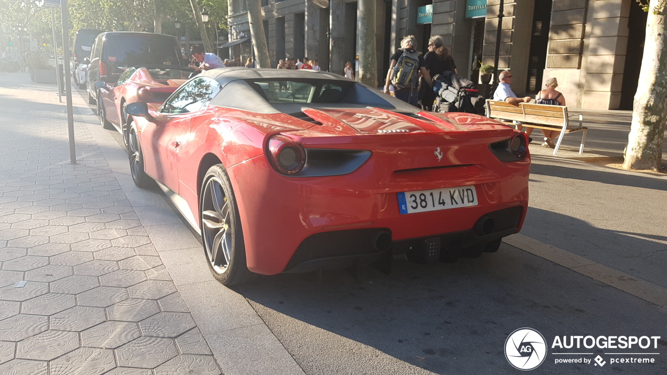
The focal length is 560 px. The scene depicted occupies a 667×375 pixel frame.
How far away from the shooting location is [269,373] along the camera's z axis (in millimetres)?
2535

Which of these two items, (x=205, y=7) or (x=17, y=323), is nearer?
(x=17, y=323)

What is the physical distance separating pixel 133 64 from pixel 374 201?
1144 cm

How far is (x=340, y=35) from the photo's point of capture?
32875 mm

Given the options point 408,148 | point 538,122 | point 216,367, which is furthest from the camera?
point 538,122

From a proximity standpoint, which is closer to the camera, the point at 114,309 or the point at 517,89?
the point at 114,309

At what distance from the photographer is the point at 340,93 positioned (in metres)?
4.66

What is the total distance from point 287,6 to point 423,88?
31783mm

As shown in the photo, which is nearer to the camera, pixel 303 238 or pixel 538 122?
pixel 303 238

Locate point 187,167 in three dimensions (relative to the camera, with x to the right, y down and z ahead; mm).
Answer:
(-1059, -145, 4062)

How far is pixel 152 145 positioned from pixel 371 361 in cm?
332

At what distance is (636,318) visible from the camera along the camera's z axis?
3.14 meters

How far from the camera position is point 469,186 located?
3.24m

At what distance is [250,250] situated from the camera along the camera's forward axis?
3.07 m

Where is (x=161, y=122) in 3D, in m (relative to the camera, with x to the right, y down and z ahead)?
(-1.50, -0.57, 4.89)

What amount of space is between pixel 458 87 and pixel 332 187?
5.93 m

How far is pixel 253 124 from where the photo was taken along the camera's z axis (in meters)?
3.16

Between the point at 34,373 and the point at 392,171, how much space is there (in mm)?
1931

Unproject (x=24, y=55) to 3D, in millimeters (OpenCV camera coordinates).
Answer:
(-33233, -14195, 60250)

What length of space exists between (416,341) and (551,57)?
1875cm

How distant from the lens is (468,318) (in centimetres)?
312

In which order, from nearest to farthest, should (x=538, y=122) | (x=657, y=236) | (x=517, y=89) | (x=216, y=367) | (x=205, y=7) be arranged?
(x=216, y=367) < (x=657, y=236) < (x=538, y=122) < (x=517, y=89) < (x=205, y=7)

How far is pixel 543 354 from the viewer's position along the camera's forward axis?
108 inches
